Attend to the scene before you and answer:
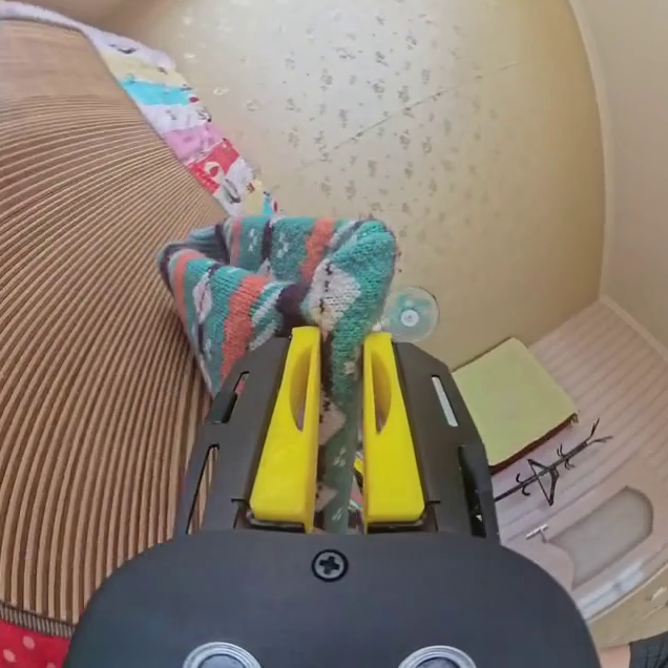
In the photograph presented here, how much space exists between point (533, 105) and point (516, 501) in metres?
3.307

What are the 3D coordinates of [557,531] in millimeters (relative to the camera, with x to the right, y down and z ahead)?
(2005, 1795, 1854)

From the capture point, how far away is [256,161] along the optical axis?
1.521 metres

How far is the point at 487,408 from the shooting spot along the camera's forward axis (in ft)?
8.333

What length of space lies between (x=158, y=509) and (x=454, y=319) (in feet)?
8.656

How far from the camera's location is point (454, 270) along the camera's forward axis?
221.5 centimetres

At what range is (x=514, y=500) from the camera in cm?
222.1

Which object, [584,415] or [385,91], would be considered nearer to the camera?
[385,91]

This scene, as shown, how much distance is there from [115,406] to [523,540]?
317.2cm

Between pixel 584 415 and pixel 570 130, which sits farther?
pixel 584 415

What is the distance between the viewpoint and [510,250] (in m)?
2.181

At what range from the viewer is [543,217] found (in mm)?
2023

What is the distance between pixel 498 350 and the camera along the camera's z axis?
2.836 metres

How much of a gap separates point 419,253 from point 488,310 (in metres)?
1.007

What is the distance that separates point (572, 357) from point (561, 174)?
1982 millimetres

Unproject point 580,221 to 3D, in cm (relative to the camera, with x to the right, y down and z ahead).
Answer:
(227.8, -105.9, 206.6)

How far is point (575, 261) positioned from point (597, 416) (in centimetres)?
159.5

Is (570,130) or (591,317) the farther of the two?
(591,317)

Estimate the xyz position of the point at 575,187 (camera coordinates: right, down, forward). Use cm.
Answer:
(206.1, -127.1, 185.6)

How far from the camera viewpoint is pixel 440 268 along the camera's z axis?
2177 millimetres

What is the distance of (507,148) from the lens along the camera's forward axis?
165.1 centimetres
